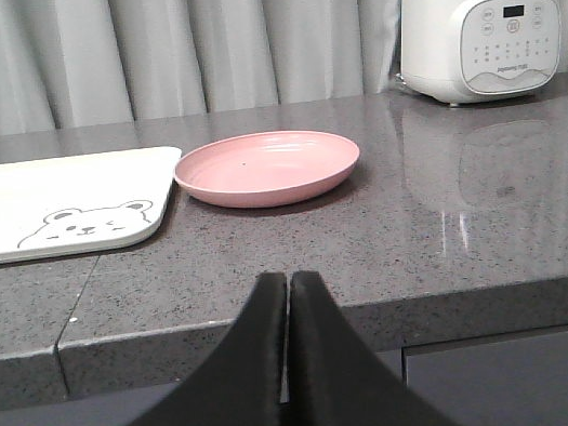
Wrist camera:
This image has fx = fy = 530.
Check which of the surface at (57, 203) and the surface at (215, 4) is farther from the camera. surface at (215, 4)
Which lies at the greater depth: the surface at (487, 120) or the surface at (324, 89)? surface at (324, 89)
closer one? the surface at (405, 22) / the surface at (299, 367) surface at (299, 367)
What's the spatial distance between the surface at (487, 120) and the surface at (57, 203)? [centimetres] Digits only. 54.9
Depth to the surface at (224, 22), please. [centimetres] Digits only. 91.3
